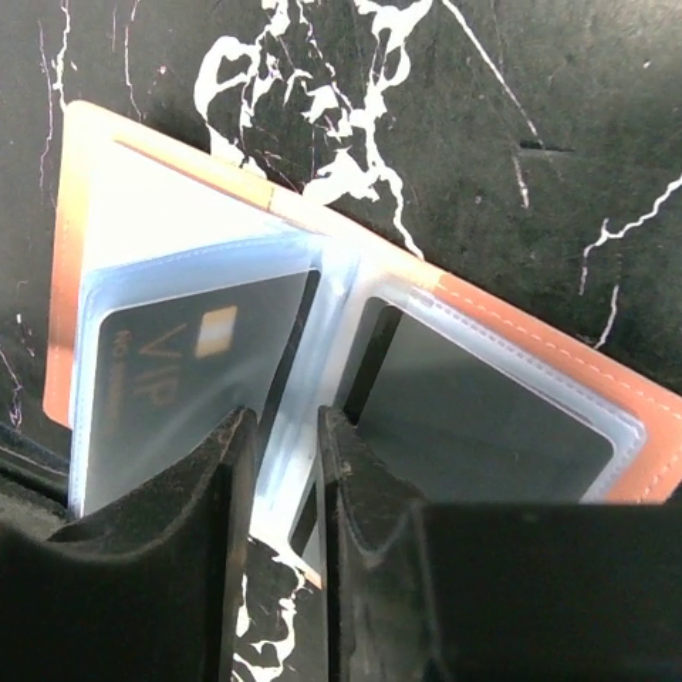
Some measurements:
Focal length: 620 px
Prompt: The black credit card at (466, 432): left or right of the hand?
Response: right

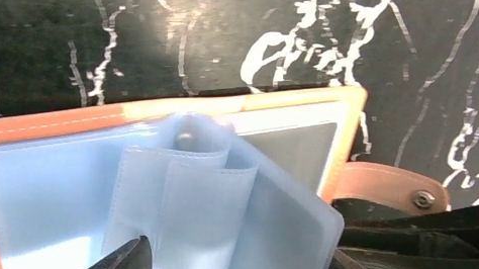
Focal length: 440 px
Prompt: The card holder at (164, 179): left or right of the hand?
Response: left

